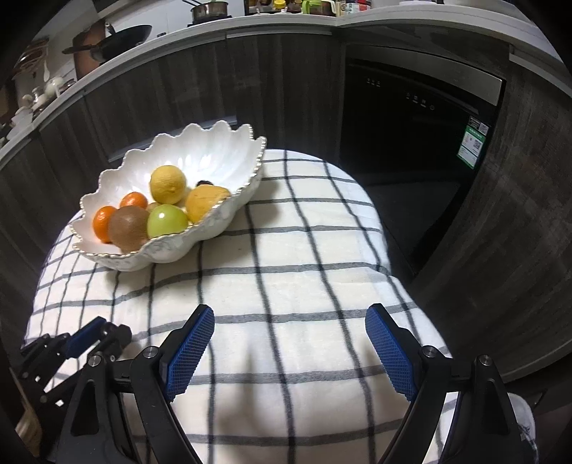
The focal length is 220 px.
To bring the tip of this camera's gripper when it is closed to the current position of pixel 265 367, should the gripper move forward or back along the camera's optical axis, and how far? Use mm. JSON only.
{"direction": "forward", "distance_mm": 25}

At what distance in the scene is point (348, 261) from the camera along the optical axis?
21.6 cm

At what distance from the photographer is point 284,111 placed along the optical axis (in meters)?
0.716

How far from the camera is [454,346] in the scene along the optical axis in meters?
0.350

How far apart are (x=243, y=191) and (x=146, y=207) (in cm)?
16.3

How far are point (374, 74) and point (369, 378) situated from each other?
2.217 feet

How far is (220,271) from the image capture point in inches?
8.47

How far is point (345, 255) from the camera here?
222 millimetres

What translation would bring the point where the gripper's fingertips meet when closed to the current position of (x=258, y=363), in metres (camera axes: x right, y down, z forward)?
(-0.026, 0.057, 0.027)

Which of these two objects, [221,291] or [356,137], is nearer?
[221,291]

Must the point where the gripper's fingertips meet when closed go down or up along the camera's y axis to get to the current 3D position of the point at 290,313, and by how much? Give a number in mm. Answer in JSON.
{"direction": "down", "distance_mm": 22}

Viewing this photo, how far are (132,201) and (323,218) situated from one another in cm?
25.3

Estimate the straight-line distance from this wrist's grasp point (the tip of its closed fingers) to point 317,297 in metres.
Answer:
0.069

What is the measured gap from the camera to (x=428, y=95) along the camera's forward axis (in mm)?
296

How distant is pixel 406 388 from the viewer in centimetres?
6.0

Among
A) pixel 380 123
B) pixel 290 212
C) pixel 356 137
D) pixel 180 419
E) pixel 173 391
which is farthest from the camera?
pixel 356 137

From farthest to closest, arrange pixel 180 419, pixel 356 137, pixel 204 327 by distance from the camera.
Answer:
pixel 356 137, pixel 180 419, pixel 204 327

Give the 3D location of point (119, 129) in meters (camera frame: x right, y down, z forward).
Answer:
(-0.667, -0.462, 0.581)

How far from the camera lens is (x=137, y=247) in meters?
0.203

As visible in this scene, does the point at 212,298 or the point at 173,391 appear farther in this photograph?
the point at 212,298

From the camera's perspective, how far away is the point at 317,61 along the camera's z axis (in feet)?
1.879

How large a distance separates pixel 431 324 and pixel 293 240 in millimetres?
168

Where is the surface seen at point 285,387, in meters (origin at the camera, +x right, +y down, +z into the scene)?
(-0.003, 0.108, 0.143)

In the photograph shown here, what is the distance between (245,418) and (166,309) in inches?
5.01

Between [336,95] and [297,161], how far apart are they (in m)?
0.583

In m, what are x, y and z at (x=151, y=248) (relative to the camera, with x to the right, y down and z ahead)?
(-0.112, 0.002, 0.155)

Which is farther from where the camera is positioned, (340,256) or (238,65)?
(238,65)
